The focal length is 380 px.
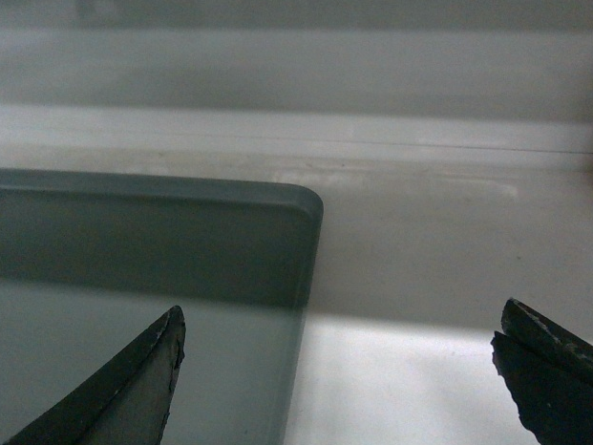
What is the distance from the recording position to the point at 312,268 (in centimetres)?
27.3

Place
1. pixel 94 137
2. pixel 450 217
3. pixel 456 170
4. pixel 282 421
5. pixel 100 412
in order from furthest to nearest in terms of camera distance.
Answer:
pixel 94 137 → pixel 456 170 → pixel 450 217 → pixel 282 421 → pixel 100 412

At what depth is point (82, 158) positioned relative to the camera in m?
0.438

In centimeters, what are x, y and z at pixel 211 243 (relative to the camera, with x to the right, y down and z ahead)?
(-6.8, 1.7, 30.7)

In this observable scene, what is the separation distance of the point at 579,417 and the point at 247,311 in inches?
7.71

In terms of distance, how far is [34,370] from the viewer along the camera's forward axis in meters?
0.221

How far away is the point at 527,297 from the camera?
0.824ft

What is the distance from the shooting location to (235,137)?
1.357ft

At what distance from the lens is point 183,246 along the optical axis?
0.306m

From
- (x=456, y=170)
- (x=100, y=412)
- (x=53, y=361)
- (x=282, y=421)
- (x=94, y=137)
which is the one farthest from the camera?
(x=94, y=137)

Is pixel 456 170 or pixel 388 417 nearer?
pixel 388 417

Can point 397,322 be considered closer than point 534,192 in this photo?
Yes

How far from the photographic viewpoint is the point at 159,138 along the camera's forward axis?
0.430 m

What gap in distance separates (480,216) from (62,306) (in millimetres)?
330

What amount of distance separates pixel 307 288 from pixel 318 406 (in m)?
0.078

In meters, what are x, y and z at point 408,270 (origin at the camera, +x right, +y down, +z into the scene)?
(0.082, 0.035, 0.277)

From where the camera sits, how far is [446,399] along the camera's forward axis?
0.196 meters

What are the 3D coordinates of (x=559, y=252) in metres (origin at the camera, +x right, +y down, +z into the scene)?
(0.200, 0.023, 0.284)

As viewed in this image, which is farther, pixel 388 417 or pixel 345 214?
pixel 345 214

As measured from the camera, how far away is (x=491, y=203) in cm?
33.7

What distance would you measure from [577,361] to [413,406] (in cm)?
13.8

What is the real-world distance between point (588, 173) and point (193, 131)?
1.323 feet

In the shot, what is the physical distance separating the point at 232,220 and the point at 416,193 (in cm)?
17.1
